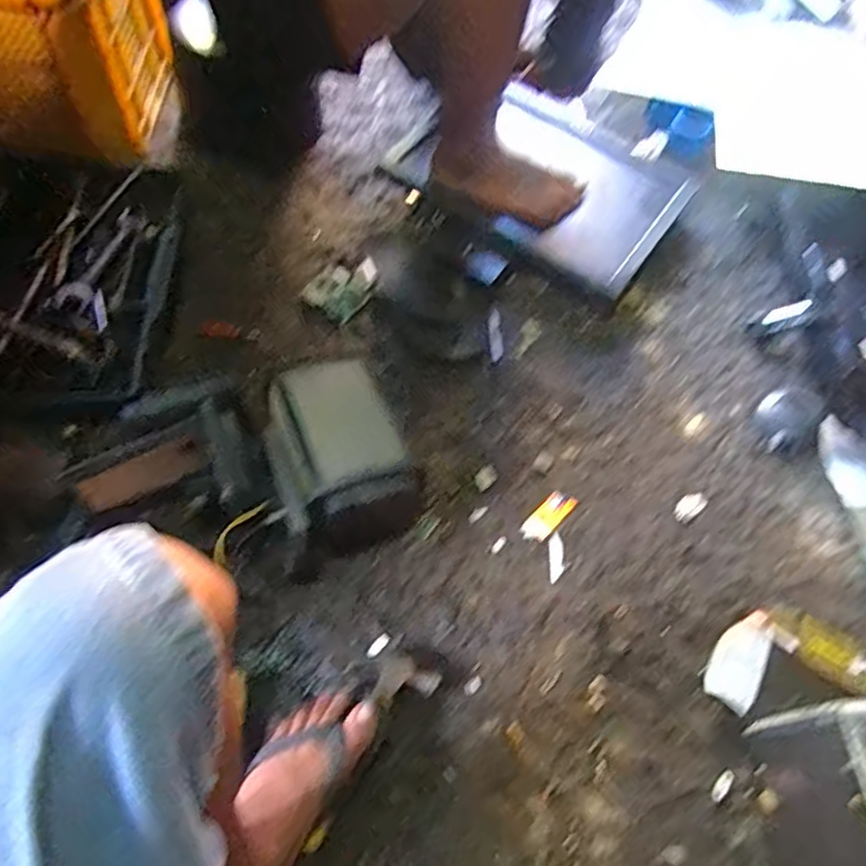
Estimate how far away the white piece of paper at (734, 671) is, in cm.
78.8
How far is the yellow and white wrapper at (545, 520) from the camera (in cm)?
88.1
